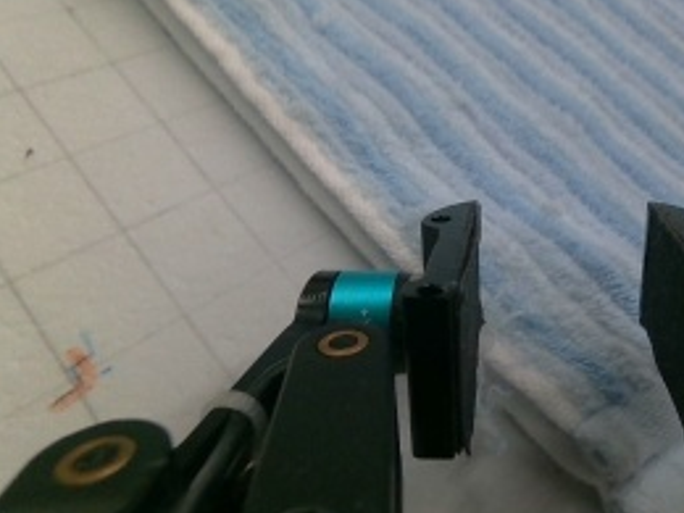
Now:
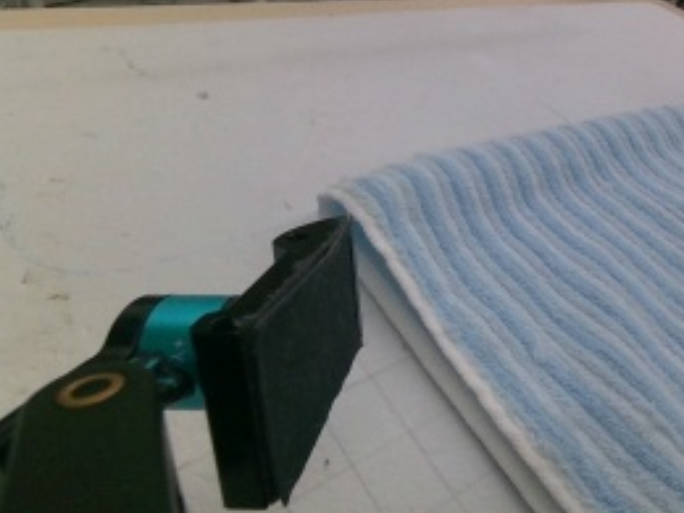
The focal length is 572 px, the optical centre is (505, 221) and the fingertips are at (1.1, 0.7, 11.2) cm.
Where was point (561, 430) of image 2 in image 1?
[329, 92]
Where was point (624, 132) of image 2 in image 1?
out of view
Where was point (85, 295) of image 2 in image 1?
out of view
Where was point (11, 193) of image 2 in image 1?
out of view
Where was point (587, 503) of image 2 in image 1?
[348, 168]
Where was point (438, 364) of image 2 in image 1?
[180, 33]
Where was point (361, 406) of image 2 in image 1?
[93, 93]
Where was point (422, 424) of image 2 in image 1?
[182, 114]
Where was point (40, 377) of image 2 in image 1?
out of view
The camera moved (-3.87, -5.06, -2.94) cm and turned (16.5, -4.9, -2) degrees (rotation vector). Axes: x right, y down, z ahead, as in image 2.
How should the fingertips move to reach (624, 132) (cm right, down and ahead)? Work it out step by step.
Same point in image 1: out of view, so can't triangulate
Estimated depth ≈ 33.9 cm
Right of the camera = (x - centre x) × depth / focal length = (624 - 505) × 33.9 / 572 = 7.1 cm
Down from the camera = (y - centre y) × depth / focal length = (132 - 221) × 33.9 / 572 = -5.3 cm
Offset = (right, down, depth) - fingertips = (7.1, -5.3, 33.9) - (1.1, 0.7, 11.2) = (6.0, -6.0, 22.7) cm
Would the fingertips close on that exact spot? no
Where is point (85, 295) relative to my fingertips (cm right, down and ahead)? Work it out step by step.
Same point in image 1: out of view, so can't triangulate
Estimated depth ≈ 18.4 cm
Right of the camera ≈ -13.7 cm
Down from the camera ≈ 2.4 cm
Offset = (right, down, depth) - fingertips = (-13.7, 2.4, 18.4) - (1.1, 0.7, 11.2) = (-14.8, 1.7, 7.2) cm
Would the fingertips close on that exact spot? no
